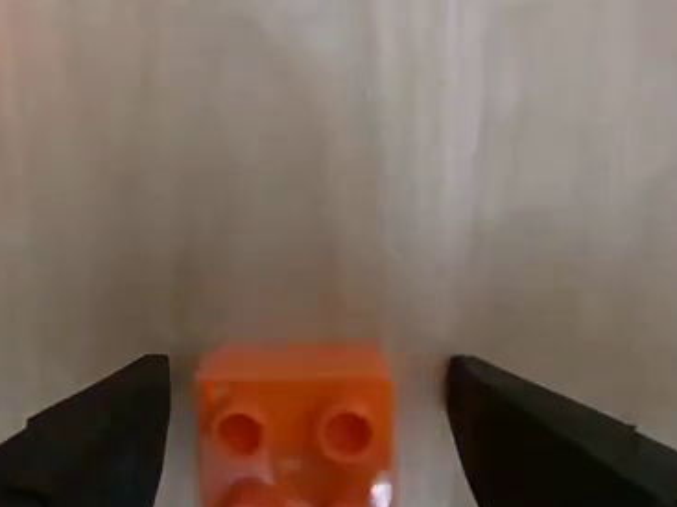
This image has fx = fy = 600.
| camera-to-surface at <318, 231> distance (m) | 0.10 |
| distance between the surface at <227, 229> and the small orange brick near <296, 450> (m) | 0.04 |
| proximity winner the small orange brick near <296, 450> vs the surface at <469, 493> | small orange brick near <296, 450> |
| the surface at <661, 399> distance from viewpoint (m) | 0.11 |
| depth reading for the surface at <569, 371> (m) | 0.11 |
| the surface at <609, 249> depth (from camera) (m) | 0.10 |
